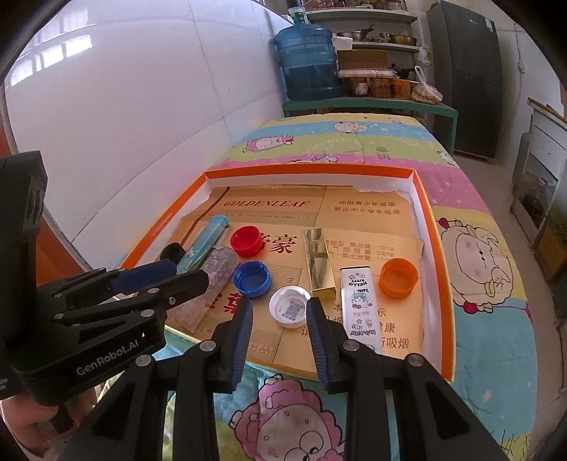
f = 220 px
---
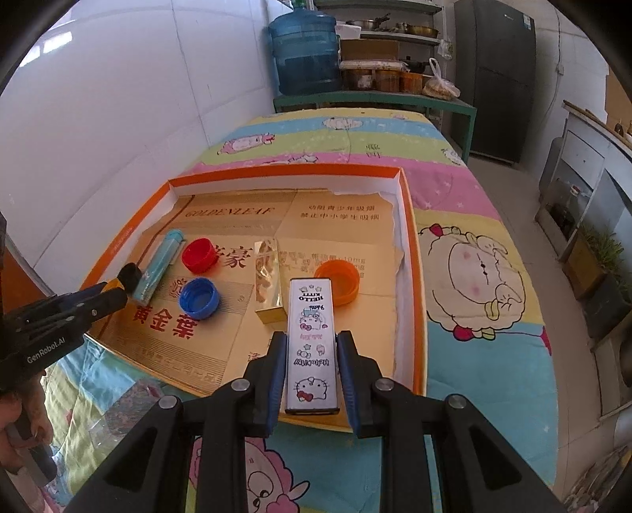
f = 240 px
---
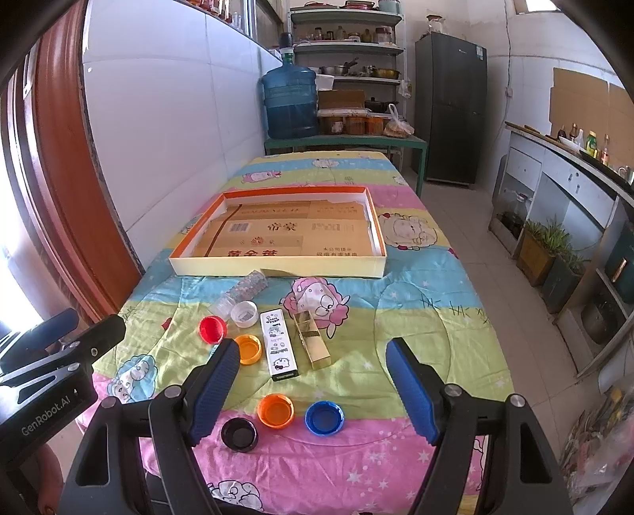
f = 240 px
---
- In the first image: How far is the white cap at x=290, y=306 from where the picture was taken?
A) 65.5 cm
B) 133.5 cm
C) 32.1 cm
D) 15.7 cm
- D)
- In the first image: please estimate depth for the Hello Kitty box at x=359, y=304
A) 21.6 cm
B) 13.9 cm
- B)
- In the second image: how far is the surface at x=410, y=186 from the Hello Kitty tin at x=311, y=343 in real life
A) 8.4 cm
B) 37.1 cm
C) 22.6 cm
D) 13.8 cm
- C)
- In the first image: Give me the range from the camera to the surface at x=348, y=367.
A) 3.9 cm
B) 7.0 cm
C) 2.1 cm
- B)
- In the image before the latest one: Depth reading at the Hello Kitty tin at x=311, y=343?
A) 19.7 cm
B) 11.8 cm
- B)
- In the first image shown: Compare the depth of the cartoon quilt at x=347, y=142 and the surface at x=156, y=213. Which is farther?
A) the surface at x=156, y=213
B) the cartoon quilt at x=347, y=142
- B)
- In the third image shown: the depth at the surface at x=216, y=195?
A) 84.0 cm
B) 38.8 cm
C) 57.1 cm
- C)
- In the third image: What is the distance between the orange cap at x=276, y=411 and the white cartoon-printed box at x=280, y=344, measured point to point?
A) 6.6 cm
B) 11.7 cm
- A)
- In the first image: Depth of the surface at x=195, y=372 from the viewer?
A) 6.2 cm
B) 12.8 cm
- A)
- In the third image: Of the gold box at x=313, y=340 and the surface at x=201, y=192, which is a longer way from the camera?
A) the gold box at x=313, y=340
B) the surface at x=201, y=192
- B)
